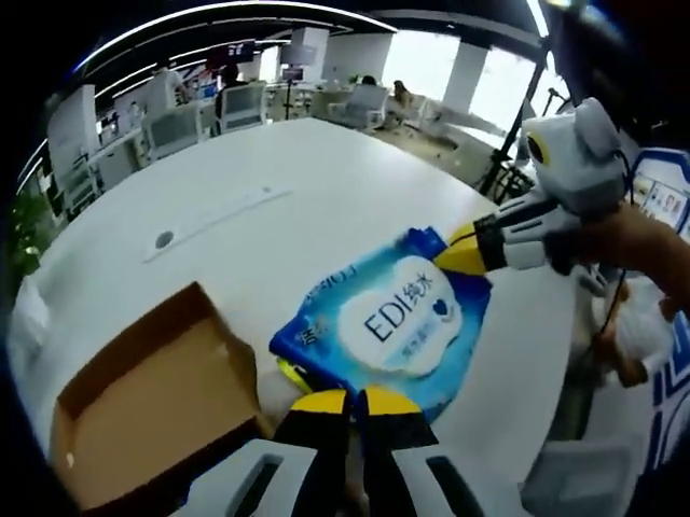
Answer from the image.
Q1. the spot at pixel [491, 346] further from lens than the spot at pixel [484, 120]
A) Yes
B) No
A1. B) No

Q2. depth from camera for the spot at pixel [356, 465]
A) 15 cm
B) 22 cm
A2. A) 15 cm

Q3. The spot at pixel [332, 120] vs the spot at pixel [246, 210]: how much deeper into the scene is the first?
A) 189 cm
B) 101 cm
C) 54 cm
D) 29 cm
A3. A) 189 cm

